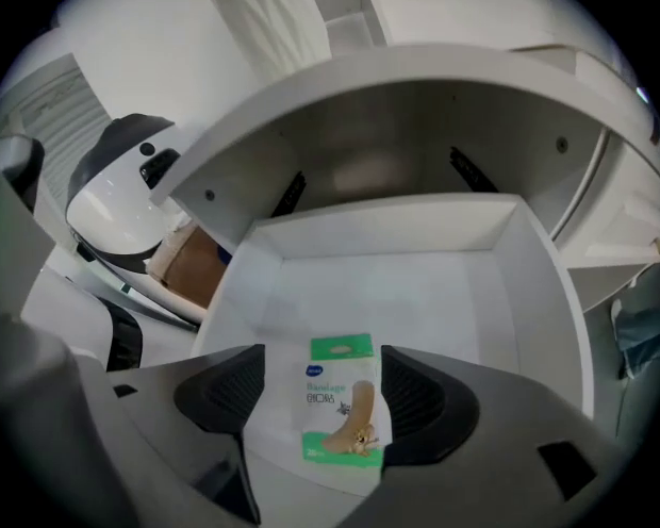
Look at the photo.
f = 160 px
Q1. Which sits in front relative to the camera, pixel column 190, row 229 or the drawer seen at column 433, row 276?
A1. the drawer seen at column 433, row 276

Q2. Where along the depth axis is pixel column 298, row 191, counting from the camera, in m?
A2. approx. 0.372 metres

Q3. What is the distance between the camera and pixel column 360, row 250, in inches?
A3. approx. 8.5 inches

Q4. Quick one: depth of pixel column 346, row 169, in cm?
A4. approx. 36.8 centimetres

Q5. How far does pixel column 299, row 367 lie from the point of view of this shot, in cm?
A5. approx. 16.5 centimetres

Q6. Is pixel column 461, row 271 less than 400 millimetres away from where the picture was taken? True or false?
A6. true

